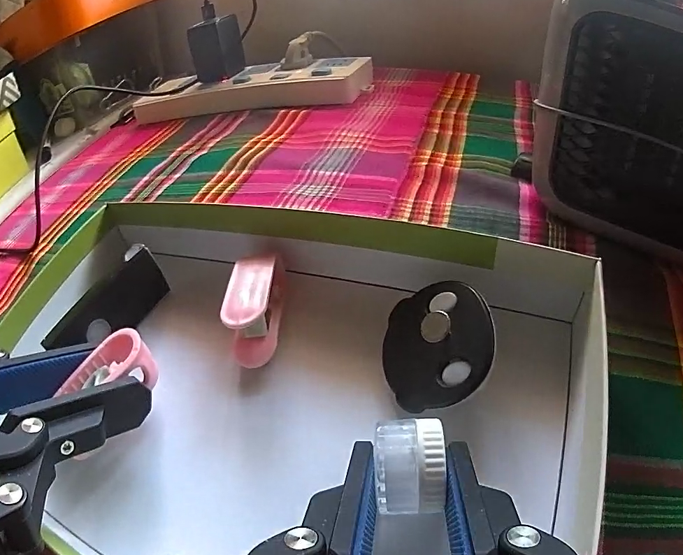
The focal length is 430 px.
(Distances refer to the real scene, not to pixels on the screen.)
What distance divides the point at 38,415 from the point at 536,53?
504 mm

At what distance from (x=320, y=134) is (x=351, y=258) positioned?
16.8 centimetres

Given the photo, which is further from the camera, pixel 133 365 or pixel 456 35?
pixel 456 35

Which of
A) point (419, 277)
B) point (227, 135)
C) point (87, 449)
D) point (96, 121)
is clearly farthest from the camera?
point (96, 121)

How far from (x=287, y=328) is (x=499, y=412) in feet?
0.29

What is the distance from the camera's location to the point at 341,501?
0.09 metres

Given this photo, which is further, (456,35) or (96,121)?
(96,121)

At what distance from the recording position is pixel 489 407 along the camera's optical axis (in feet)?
0.44

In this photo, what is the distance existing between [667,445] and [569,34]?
0.17 meters

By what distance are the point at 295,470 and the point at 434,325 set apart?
0.212 feet

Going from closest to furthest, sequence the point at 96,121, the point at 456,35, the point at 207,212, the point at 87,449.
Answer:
the point at 87,449
the point at 207,212
the point at 456,35
the point at 96,121

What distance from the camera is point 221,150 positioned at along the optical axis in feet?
1.04

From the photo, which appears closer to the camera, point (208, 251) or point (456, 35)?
point (208, 251)

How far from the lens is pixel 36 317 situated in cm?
17.6

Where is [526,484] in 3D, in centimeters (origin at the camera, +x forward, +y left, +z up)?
(11.1, -5.6, -6.2)

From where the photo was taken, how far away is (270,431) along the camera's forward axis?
0.459 ft

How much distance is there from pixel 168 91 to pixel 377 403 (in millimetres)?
419

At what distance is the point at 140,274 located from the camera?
182mm

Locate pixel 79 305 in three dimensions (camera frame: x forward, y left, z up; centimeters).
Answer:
(16.5, 11.7, -0.7)

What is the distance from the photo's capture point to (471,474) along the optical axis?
93 mm

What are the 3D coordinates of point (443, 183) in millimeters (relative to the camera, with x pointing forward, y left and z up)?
(240, -57, 55)

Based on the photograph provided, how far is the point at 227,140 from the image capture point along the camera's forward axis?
333 mm

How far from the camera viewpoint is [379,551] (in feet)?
0.34
